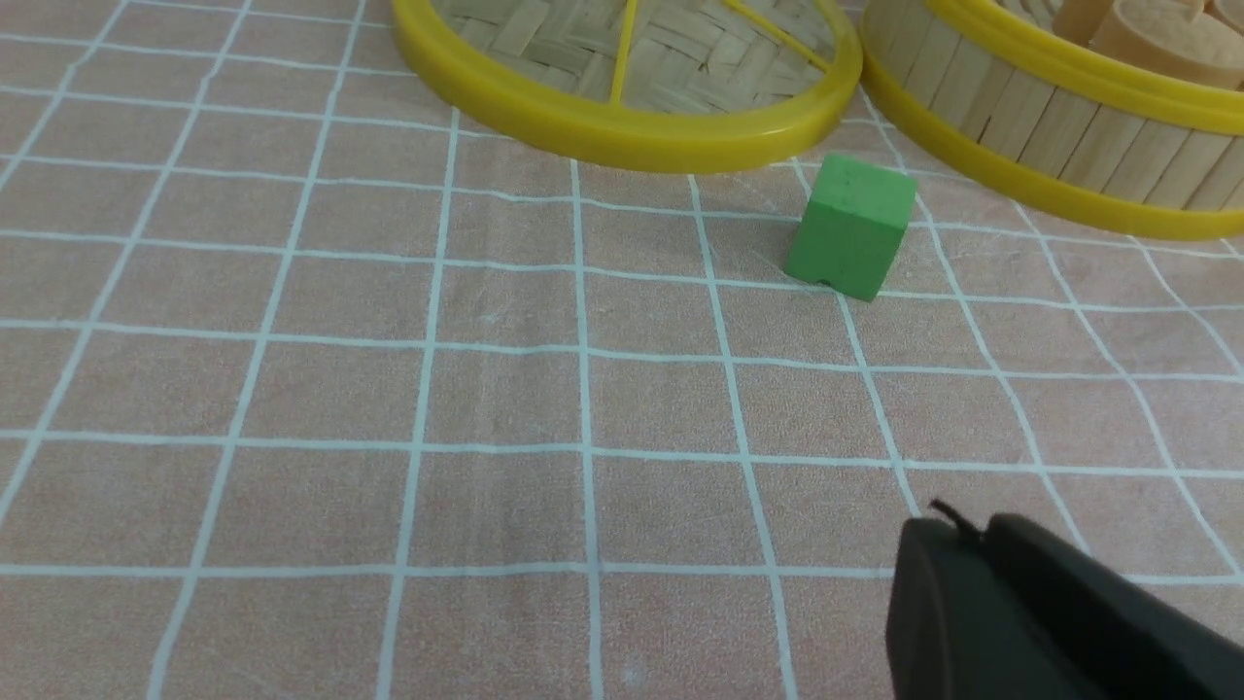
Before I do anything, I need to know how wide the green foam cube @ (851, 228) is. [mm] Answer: about 33 mm
